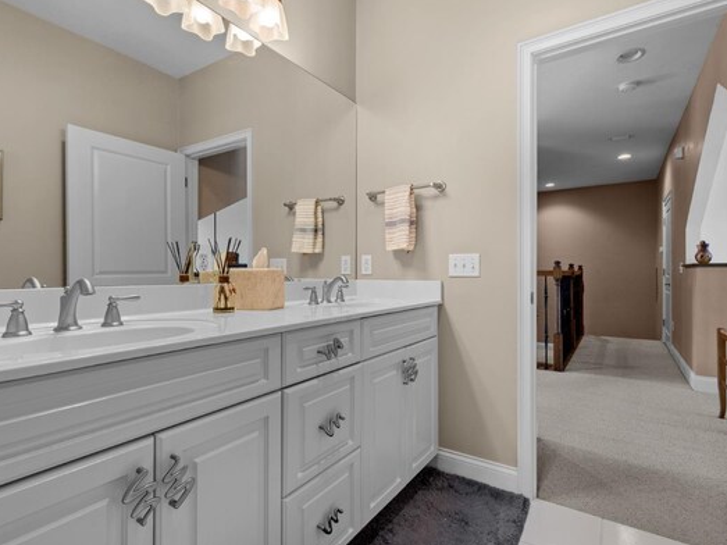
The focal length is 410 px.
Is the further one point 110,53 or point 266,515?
point 110,53

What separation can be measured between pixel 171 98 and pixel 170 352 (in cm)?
105

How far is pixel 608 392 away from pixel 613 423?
0.74 metres

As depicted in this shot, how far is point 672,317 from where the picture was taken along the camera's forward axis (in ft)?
15.8

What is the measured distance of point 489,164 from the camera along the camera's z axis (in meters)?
1.89

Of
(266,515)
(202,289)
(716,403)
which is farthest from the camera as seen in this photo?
(716,403)

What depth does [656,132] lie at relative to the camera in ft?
15.1

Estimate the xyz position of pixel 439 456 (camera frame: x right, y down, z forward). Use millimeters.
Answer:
(377, 906, 2032)

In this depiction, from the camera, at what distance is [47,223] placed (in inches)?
47.5

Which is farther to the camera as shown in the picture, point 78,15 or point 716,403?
point 716,403

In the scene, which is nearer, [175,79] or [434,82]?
[175,79]

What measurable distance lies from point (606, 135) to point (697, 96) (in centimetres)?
121

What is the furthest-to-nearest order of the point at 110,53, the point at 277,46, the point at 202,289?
the point at 277,46
the point at 202,289
the point at 110,53

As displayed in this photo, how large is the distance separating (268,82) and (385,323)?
1234 millimetres

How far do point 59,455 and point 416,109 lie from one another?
1969 millimetres

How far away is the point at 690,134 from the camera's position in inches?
147

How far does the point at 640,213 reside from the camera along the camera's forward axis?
22.0ft

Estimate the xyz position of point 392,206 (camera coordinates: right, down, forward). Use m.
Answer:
(0.15, -0.33, 2.09)

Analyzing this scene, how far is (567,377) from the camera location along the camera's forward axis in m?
3.74

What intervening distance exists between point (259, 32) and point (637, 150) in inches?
209

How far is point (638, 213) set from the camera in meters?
6.72

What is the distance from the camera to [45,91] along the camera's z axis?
1194 mm

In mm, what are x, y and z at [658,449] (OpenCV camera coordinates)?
(1618, 973, 2250)
